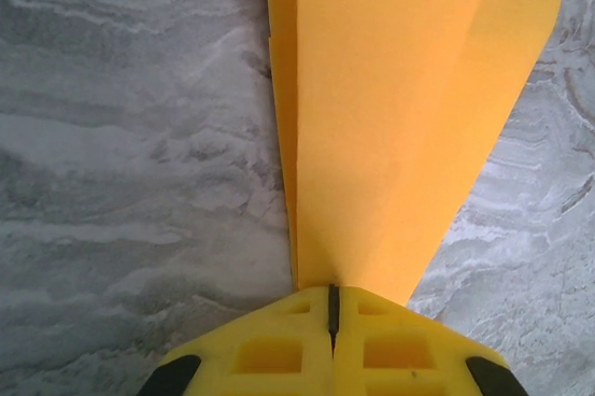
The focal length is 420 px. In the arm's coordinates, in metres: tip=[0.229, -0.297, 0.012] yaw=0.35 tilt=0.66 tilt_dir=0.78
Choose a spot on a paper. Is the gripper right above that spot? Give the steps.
Paper: pixel (407, 57)
Spot straight below the gripper: (325, 308)
Offset right in the image ~ 0.019 m
Offset up in the image ~ 0.055 m
Image right, in the arm's axes = (cos(yaw), sin(yaw)) = (cos(0.35), sin(0.35)) = (0.939, 0.343)
Image up, in the arm's axes = (-sin(yaw), cos(yaw)) = (-0.343, 0.939)
Move = offset right * image right + offset up * image up = 0.019 * (0.939, 0.343) + 0.055 * (-0.343, 0.939) = (-0.001, 0.058) m
Target = tip + move = (0.229, -0.297) + (-0.001, 0.058) = (0.228, -0.239) m
Distance to move = sqrt((-0.001)**2 + 0.058**2) = 0.058 m
Lined up (within 0.02 m)? 0.058 >= 0.02, so no
